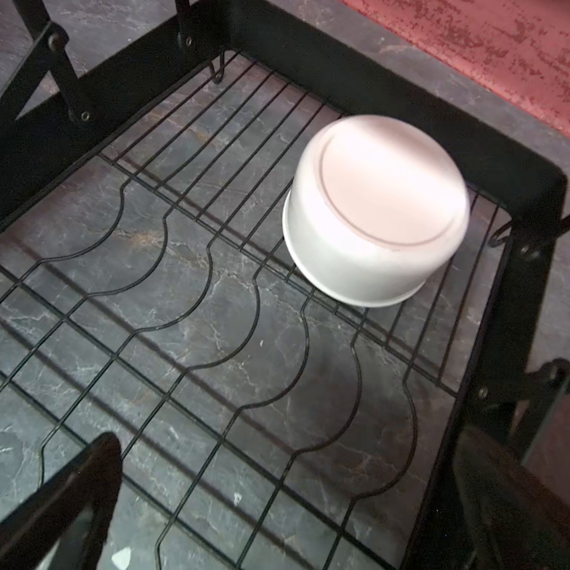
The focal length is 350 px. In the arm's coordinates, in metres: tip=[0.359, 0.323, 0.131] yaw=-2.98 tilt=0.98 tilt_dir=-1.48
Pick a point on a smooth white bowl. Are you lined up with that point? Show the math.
Smooth white bowl: at (378, 212)
Spot straight below the gripper: (261, 457)
Offset right in the image ≈ 0.056 m
Offset up in the image ≈ 0.106 m
Image right, in the arm's axes = (cos(yaw), sin(yaw)) = (cos(-2.98), sin(-2.98)) = (-0.987, -0.161)
Image up, in the arm's axes = (-sin(yaw), cos(yaw)) = (0.161, -0.987)
Move = offset right · image right + offset up · image up = 0.056 · (-0.987, -0.161) + 0.106 · (0.161, -0.987) = (-0.038, -0.114) m
Goal = tip + move = (0.359, 0.323) + (-0.038, -0.114) = (0.321, 0.209) m
Length of the move = √((-0.038)² + (-0.114)²) = 0.120 m
Lined up (within 0.02 m)? 0.120 ≥ 0.02, so no
